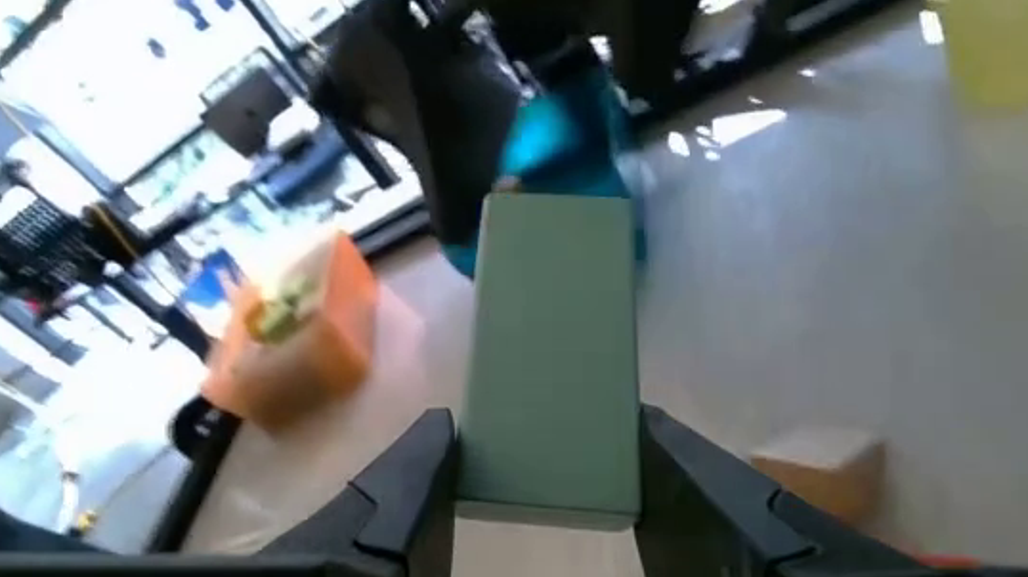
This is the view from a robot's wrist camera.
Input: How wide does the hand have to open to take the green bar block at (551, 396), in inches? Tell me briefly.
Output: Around 1.0 inches across.
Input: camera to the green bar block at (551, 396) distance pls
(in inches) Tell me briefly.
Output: The camera is 3.8 inches from the green bar block at (551, 396).
